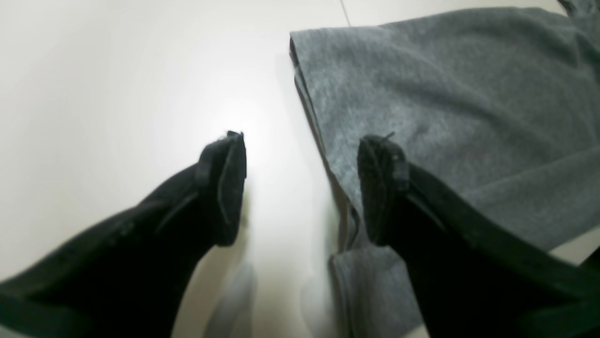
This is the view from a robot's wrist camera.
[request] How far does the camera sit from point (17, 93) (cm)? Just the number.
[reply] 17.7
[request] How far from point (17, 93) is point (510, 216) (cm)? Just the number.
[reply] 39.0
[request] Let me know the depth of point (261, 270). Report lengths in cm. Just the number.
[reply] 18.7
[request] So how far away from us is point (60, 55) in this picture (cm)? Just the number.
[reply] 18.6
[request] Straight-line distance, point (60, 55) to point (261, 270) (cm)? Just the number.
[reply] 21.9
